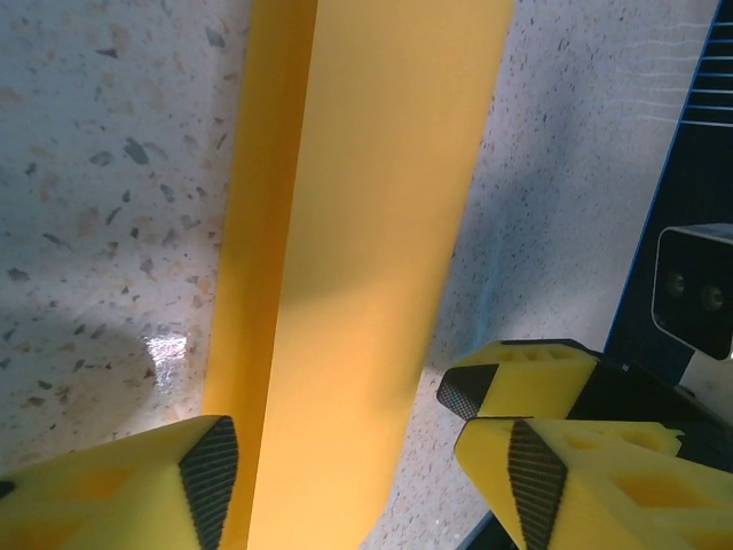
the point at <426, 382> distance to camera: 19.9 cm
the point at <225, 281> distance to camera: 10.2 cm
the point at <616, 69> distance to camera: 27.3 cm
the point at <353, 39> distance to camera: 10.4 cm
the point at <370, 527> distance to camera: 19.9 cm
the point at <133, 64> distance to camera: 7.5 cm
